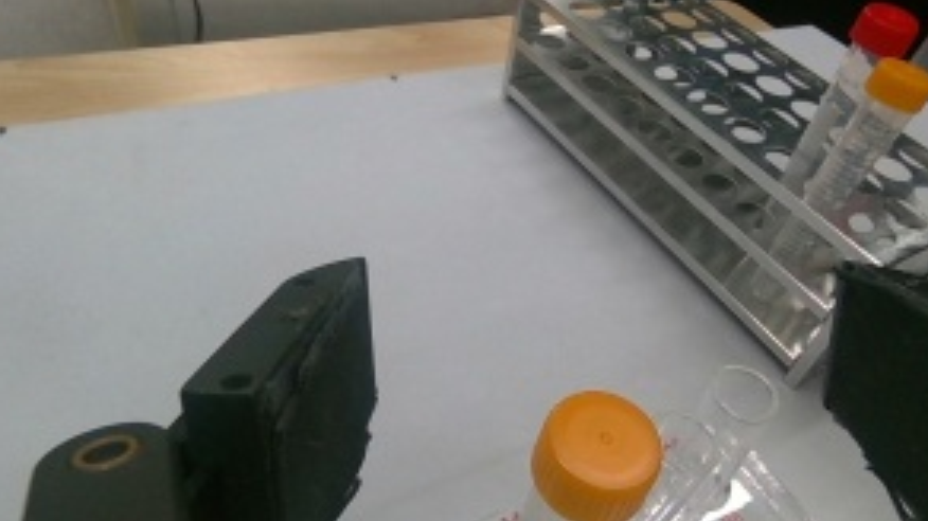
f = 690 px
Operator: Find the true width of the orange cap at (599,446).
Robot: 1.9 cm.
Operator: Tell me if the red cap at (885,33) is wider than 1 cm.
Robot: Yep.
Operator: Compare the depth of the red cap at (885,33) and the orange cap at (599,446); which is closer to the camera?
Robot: The orange cap.
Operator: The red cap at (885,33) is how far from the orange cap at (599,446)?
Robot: 21.5 cm.
